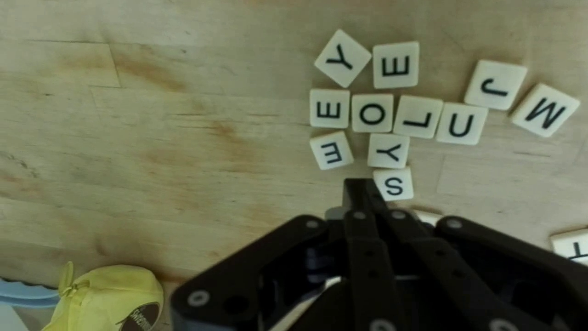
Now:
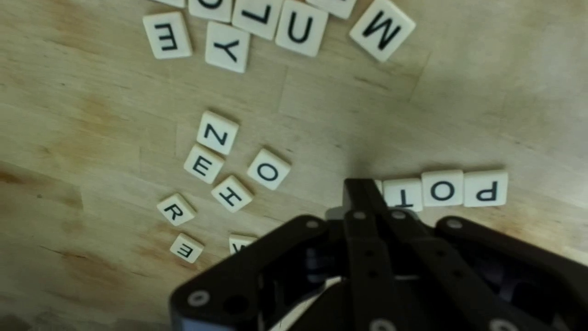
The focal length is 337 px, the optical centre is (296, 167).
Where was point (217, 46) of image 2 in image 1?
[380, 152]
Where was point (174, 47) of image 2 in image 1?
[339, 159]
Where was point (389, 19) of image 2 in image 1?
[553, 103]
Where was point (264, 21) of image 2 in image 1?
[425, 125]
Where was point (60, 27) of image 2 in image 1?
[233, 159]
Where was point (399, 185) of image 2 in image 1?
[571, 237]
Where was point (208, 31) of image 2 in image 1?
[370, 141]
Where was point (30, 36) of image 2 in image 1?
[206, 170]
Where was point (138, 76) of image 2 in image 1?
[301, 184]
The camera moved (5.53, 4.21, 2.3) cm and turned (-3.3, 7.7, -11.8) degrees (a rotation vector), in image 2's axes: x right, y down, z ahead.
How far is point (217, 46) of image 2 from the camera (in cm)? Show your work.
Same point in image 1: (380, 152)
Lens distortion: small
Corrected for the turn = (380, 152) rotated by (3.3, -7.7, 11.8) degrees = (337, 146)
Disparity in x = 337 - 217 = 120 px
Pixels from centre = 337 - 296 = 41 px
Depth = (focal length * move right - pixels from centre * move ahead) / disparity = (337 * 5.53 - 41 * 2.3) / 120 = (1863.61 - 94.3) / 120 = 1769.31 / 120 = 14.7 cm
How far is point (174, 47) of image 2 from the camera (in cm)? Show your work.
Same point in image 1: (339, 159)
Lens distortion: small
Corrected for the turn = (339, 159) rotated by (3.3, -7.7, 11.8) degrees = (297, 144)
Disparity in x = 297 - 174 = 123 px
Pixels from centre = 297 - 296 = 1 px
Depth = (focal length * move right - pixels from centre * move ahead) / disparity = (337 * 5.53 - 1 * 2.3) / 123 = (1863.61 - 2.3) / 123 = 1861.31 / 123 = 15.1 cm
